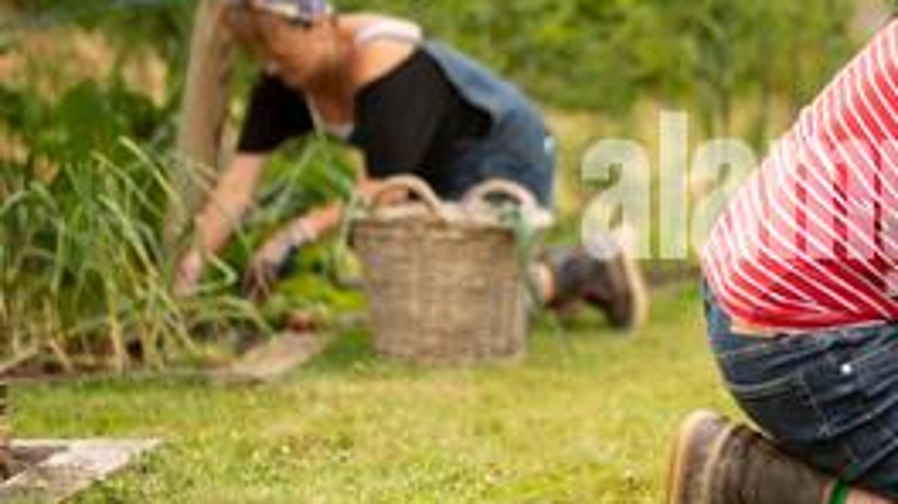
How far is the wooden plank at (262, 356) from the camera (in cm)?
1182.1
